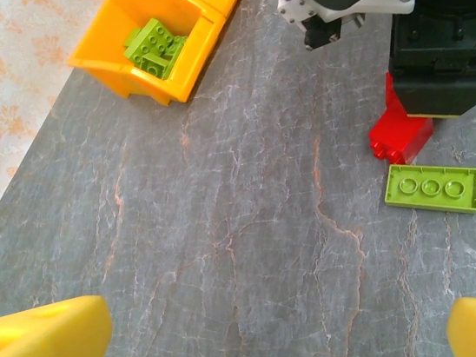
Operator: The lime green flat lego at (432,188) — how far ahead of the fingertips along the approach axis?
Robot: Around 163mm forward.
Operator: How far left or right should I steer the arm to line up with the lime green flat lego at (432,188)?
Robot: About 116mm right.
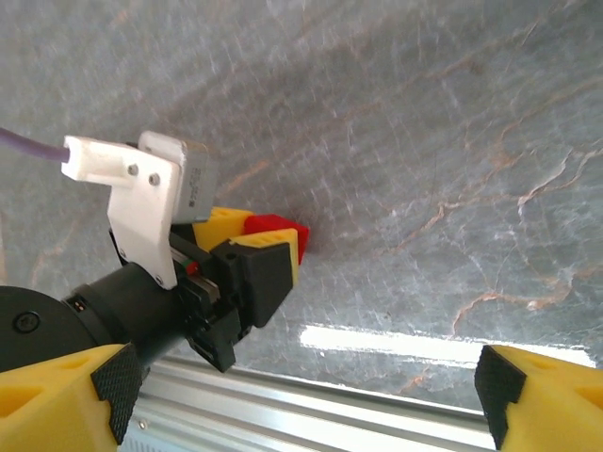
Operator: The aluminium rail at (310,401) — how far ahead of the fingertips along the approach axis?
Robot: Around 149mm forward.
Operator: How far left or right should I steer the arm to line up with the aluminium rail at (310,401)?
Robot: About 4mm right.
